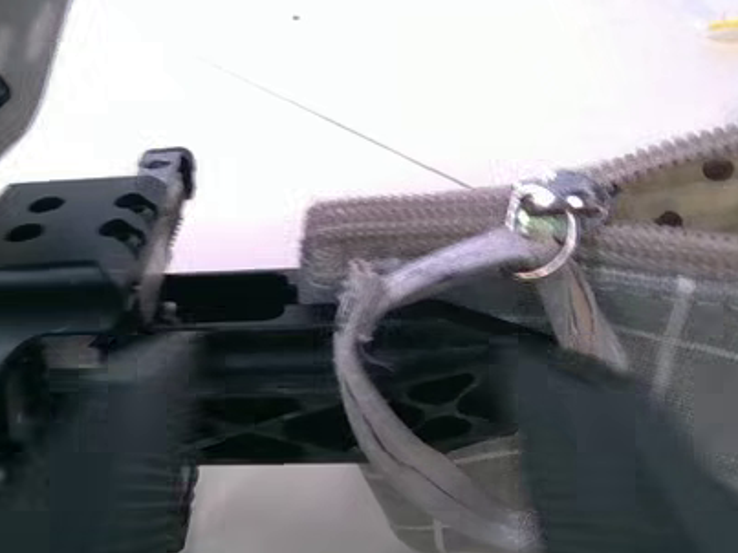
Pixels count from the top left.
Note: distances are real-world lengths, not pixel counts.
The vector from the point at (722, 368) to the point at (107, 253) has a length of four inches.
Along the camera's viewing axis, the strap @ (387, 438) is four inches out.
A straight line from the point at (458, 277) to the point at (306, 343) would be one inch long.
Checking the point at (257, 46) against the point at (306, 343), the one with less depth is the point at (306, 343).
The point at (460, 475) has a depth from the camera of four inches.
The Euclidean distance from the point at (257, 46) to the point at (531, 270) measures fifteen inches.
